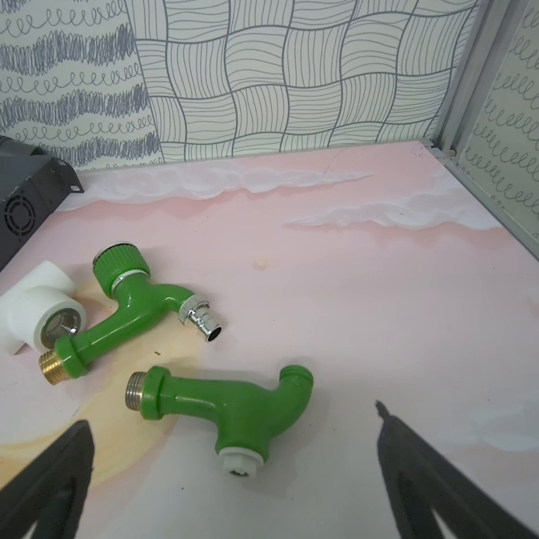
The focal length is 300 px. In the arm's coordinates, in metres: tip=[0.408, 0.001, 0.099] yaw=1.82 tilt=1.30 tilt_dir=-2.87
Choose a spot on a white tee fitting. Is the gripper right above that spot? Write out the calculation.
White tee fitting: pixel (37, 313)
Where the gripper would land: (246, 506)
Offset right in the image ≈ -0.133 m
Offset up in the image ≈ 0.089 m
Image right, in the arm's axes = (cos(yaw), sin(yaw)) = (cos(1.82), sin(1.82)) = (-0.247, 0.969)
Image up, in the arm's axes = (-sin(yaw), cos(yaw)) = (-0.969, -0.247)
Move = offset right × image right + offset up × image up = -0.133 × (-0.247, 0.969) + 0.089 × (-0.969, -0.247) = (-0.053, -0.151) m
Goal = tip + move = (0.408, 0.001) + (-0.053, -0.151) = (0.355, -0.150) m
Length of the move = √((-0.053)² + (-0.151)²) = 0.160 m
Lined up (within 0.02 m)? 0.160 ≥ 0.02, so no
